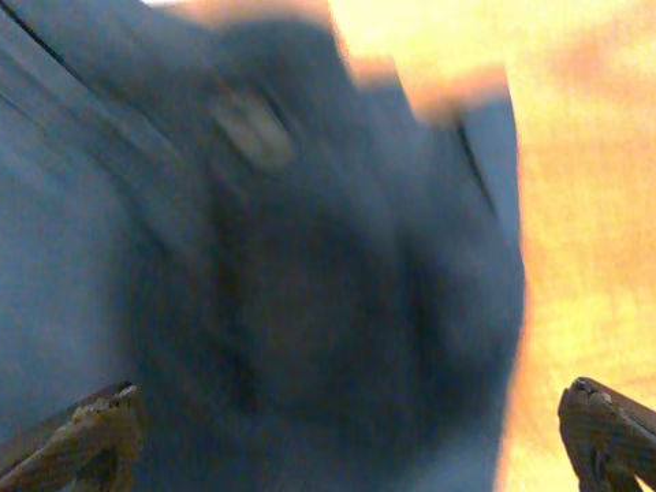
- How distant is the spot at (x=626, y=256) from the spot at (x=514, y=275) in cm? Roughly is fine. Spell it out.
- Five centimetres
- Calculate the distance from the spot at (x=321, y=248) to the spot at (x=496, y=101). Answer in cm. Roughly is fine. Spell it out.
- Eleven centimetres
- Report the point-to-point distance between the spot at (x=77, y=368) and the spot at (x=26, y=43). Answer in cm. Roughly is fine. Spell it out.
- Seventeen centimetres
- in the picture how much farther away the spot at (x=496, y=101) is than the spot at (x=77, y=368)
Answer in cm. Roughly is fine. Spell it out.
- Three centimetres
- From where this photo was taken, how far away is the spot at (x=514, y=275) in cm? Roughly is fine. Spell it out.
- Eighteen centimetres
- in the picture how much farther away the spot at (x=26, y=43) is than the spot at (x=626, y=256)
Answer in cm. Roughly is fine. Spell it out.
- Five centimetres
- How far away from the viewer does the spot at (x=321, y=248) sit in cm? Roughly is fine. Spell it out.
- Nineteen centimetres
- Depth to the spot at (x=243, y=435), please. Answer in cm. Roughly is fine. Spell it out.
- Seventeen centimetres
